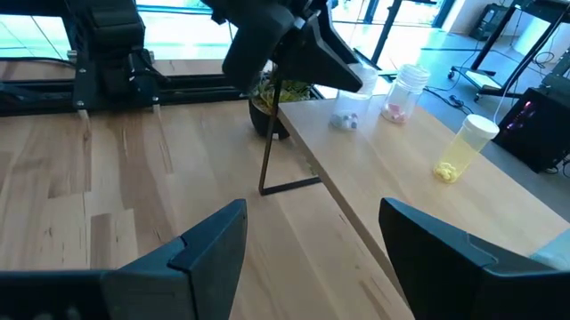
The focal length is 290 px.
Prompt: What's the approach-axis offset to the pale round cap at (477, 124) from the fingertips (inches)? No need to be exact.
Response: 5 inches

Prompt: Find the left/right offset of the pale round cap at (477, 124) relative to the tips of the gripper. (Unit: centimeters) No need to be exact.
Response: 14 centimeters to the right

